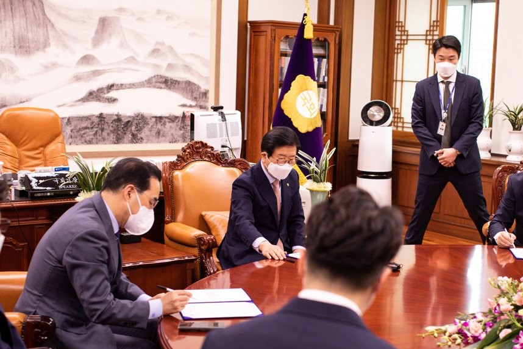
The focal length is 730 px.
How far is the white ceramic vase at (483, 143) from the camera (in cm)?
694.1
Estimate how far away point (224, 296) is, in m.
2.500
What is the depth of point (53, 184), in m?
4.473
